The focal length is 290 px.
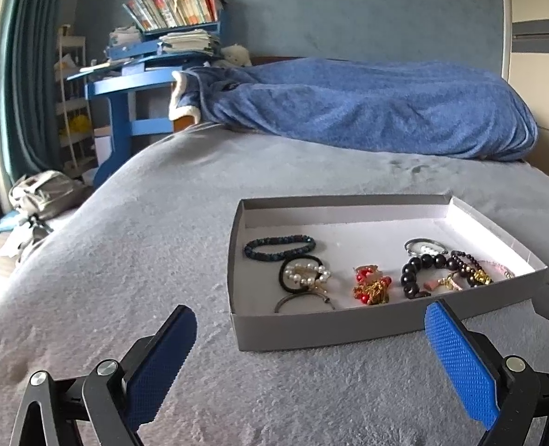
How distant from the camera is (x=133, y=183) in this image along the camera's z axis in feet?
1.517

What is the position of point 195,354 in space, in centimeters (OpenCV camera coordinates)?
(-5.6, 8.9, 17.6)

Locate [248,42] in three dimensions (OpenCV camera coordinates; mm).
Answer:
(-195, -1097, 1490)

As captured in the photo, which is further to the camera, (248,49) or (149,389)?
(248,49)

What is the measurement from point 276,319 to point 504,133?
1.035 m

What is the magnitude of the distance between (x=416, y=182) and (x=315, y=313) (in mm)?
449

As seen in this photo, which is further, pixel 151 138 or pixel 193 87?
pixel 151 138

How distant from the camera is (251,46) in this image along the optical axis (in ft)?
4.924

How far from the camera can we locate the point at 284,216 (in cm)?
34.0

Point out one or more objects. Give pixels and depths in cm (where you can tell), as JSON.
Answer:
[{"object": "dark bead bracelet", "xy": [279, 247]}, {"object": "pearl hair tie", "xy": [305, 274]}, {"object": "blue blanket", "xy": [368, 110], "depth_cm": 86.8}, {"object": "large black bead bracelet", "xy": [423, 271]}, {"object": "shallow grey cardboard tray", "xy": [312, 332], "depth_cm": 17.0}, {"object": "blue desk", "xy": [136, 82], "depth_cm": 122.0}]

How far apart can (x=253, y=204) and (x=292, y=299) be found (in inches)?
5.50

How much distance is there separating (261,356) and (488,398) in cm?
15.0

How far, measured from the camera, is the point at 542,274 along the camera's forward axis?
0.178 meters

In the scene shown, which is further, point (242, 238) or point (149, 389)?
point (242, 238)

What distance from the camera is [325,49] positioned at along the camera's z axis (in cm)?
147.8

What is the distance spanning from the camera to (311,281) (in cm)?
23.1

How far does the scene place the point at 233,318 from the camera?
162mm

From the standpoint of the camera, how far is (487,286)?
0.558 feet
